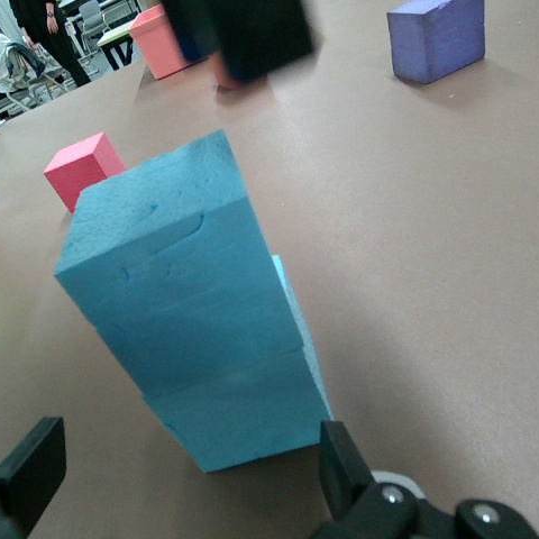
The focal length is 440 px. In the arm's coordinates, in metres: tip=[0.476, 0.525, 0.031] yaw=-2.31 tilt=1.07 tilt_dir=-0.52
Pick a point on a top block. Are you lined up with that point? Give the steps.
Top block: pixel (167, 253)
Where the gripper would land, going straight down: (196, 429)
Error right in the picture ≈ 0.023 m (as if seen from straight overhead; perspective puts the point's pixel left of the landing spot)
Error up in the picture ≈ 0.006 m
Picture right, in the arm's axes = (cos(yaw), sin(yaw)) = (cos(-2.31), sin(-2.31)) = (-0.674, -0.739)
Picture up, in the arm's axes = (-sin(yaw), cos(yaw)) = (0.739, -0.674)
Move = error right * picture right + error up * picture up = 0.023 * (-0.674, -0.739) + 0.006 * (0.739, -0.674) = (-0.011, -0.021) m
Target = tip + move = (0.476, 0.525) + (-0.011, -0.021) = (0.465, 0.504) m
Length of the move = sqrt((-0.011)^2 + (-0.021)^2) = 0.024 m
Lined up (within 0.02 m)? 0.024 >= 0.02, so no
